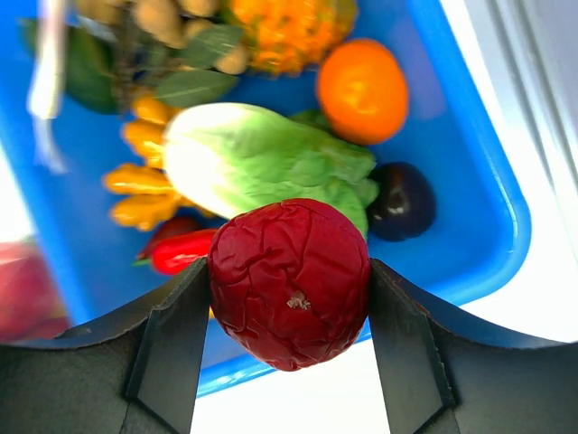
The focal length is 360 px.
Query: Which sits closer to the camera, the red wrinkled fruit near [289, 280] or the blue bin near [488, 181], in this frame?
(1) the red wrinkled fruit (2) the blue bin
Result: 1
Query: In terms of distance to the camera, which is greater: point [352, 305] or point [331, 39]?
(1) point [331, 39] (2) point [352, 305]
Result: 1
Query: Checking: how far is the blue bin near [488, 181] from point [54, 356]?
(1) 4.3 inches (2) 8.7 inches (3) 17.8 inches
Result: 2
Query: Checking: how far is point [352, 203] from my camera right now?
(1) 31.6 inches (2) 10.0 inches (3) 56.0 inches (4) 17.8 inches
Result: 2
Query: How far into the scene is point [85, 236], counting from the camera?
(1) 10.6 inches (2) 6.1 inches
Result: 1
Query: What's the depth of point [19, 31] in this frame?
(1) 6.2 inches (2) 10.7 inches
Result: 2
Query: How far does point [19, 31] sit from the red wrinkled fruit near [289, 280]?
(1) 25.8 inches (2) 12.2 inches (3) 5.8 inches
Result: 2
